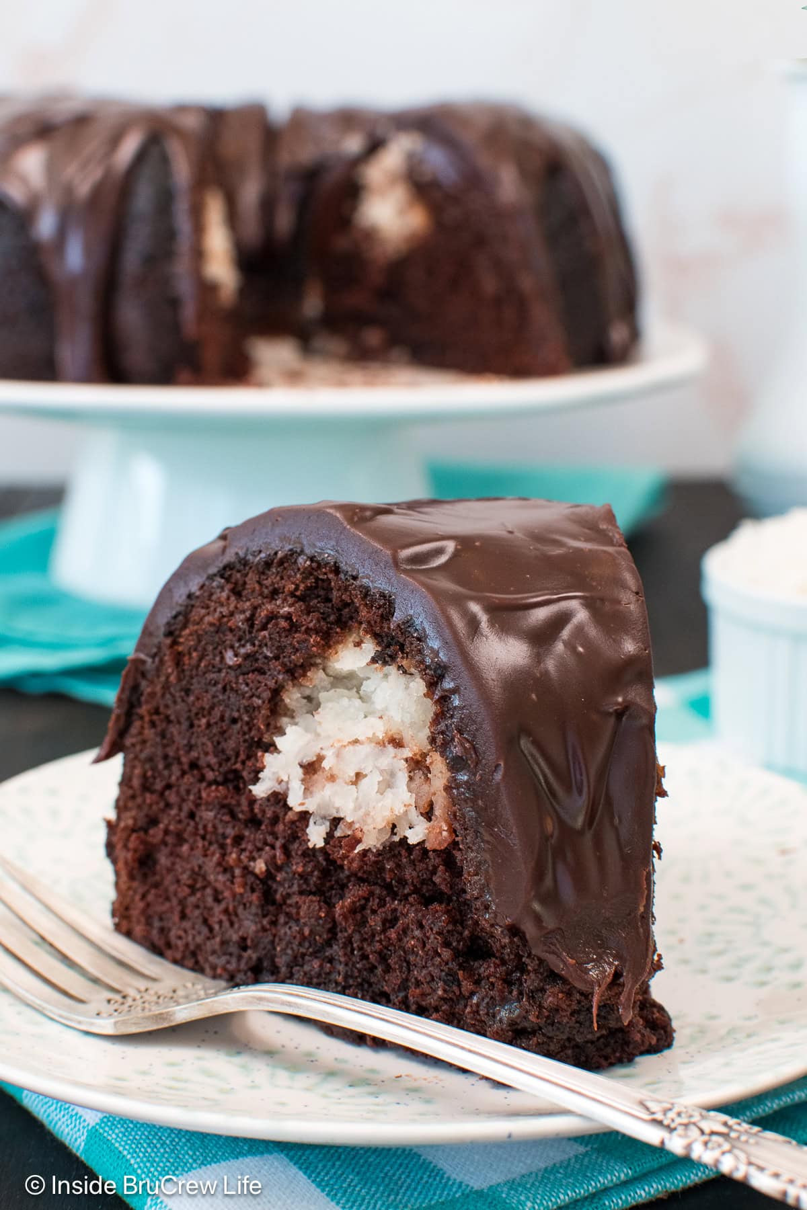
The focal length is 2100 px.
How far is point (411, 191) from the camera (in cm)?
64.7
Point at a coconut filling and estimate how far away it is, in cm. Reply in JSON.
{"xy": [361, 754], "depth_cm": 33.0}
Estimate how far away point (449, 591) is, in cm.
31.4
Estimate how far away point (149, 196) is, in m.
0.569
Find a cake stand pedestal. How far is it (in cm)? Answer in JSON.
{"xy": [207, 491], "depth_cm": 57.8}
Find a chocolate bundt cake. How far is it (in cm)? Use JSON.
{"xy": [403, 766], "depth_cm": 32.6}
